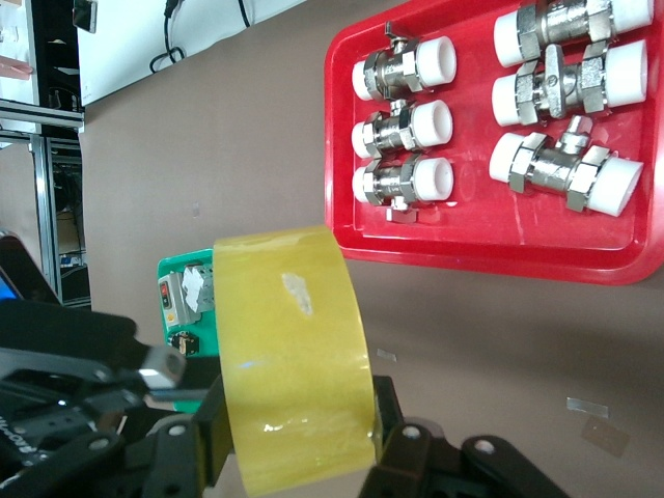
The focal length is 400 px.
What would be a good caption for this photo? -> Robot gripper at a yellow roll near a tray of valves
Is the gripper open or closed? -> The gripper is open, with its fingers apart around the yellow roll.
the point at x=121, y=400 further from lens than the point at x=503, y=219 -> no
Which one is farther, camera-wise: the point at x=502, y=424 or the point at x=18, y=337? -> the point at x=502, y=424
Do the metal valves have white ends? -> Yes, the metal valves have white ends.
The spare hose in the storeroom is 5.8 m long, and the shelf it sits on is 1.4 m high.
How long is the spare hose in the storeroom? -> The spare hose is 5.8 m long.
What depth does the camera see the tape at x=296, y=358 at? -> about 129 millimetres
